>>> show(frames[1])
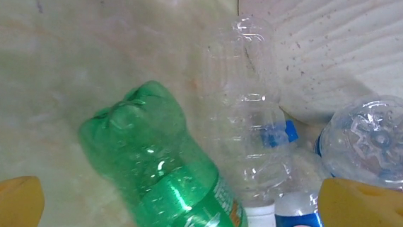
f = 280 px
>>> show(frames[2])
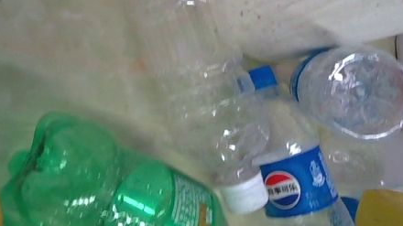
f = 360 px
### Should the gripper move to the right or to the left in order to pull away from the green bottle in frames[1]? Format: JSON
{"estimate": "right"}

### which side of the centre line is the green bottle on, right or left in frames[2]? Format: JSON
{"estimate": "left"}

